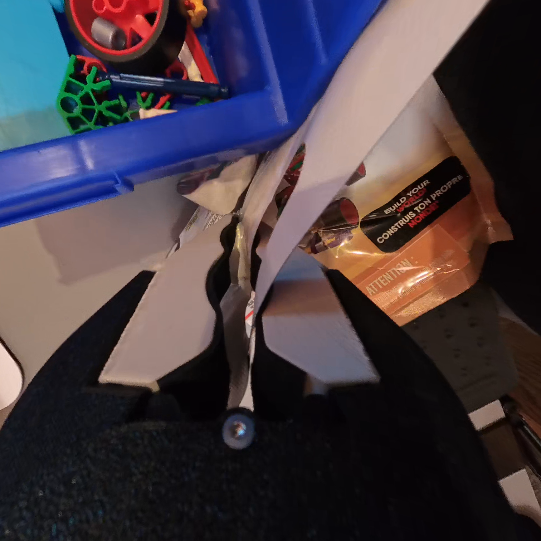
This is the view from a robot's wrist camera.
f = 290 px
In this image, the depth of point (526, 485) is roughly 14.2 inches.
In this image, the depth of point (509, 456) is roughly 13.4 inches.
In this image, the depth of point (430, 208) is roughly 8.6 inches.
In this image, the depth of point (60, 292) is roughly 9.2 inches.
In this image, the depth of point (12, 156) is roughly 3.0 inches.
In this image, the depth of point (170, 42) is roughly 4.2 inches.
